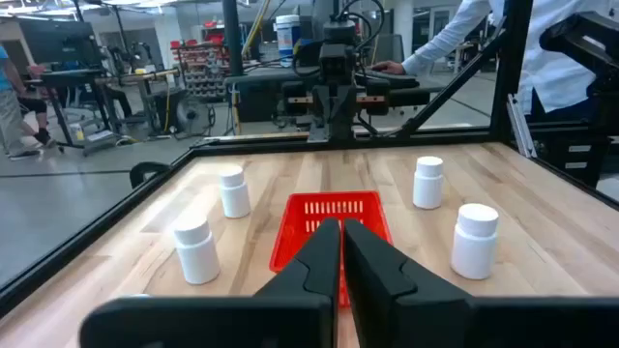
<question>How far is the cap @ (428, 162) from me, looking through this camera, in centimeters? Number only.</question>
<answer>35.3</answer>
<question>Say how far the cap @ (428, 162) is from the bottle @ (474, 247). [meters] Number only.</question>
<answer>0.116</answer>
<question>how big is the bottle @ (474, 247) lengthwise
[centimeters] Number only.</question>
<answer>6.7</answer>
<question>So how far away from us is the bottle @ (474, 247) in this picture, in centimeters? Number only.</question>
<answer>26.6</answer>
